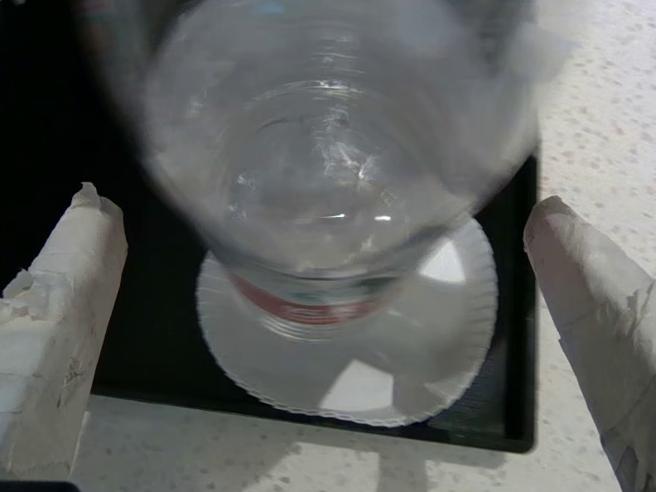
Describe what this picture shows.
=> A blurry, clear container is held above a round white dish with a scalloped edge on a black tray, with two pale, tape-wrapped gripper fingers on either side and a speckled light surface underneath.
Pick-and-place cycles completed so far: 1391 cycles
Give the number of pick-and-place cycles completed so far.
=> 1391 cycles
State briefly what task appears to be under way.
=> Handling a clear container over a dish
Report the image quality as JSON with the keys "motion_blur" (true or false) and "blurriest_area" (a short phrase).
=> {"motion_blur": true, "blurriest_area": "upper part of the clear container"}
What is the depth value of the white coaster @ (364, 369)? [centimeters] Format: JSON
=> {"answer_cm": 18.3}
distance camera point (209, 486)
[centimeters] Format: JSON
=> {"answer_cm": 18.5}
